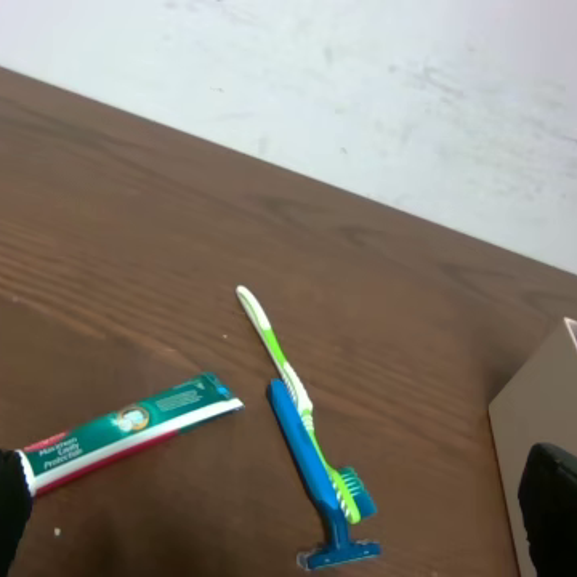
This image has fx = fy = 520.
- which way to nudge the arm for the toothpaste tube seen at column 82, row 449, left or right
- left
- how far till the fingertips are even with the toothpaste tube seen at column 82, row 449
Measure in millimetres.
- about 110 mm
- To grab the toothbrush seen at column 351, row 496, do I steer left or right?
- right
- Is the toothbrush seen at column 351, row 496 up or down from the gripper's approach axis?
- down
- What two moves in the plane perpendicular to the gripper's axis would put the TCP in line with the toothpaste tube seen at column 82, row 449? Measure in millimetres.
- left: 82 mm; down: 97 mm
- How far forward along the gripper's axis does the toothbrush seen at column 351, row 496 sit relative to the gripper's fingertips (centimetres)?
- about 12.6 cm
